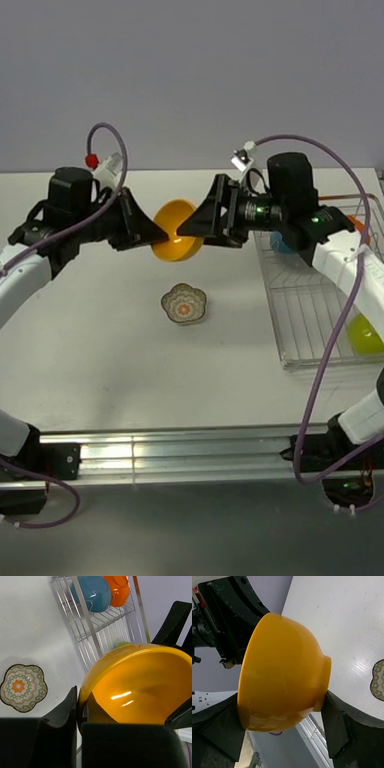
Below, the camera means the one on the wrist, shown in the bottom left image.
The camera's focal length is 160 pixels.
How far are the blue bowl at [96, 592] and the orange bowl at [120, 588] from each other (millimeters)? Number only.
119
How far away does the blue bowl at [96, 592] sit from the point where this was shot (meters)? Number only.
0.387
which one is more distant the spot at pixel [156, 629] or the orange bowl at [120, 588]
spot at pixel [156, 629]
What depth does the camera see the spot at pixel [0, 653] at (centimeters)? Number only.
30.7
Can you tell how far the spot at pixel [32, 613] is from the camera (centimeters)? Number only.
35.8
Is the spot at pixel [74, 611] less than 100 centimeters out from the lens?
yep
